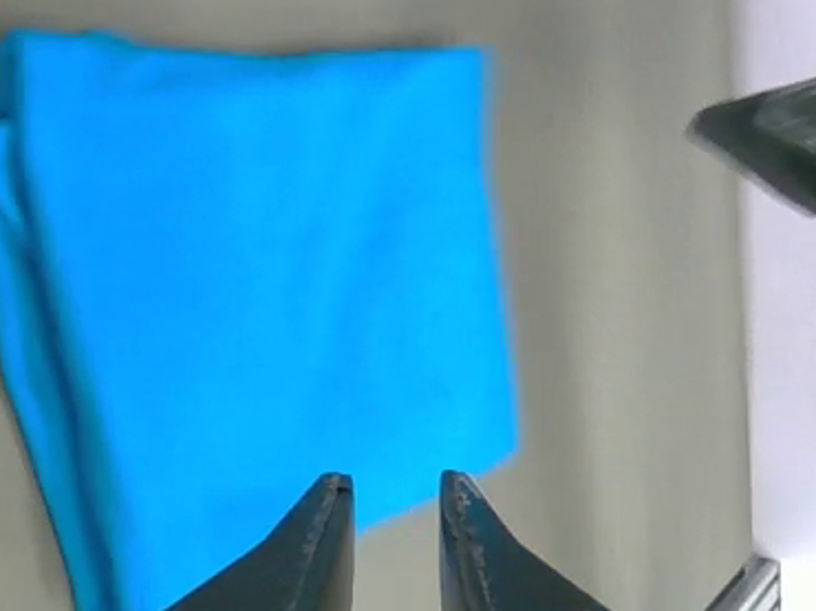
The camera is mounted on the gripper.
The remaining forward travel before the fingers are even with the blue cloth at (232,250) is 6.1 inches.
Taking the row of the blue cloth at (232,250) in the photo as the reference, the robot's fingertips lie below it.
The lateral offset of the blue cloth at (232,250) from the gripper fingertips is 2.3 inches left.
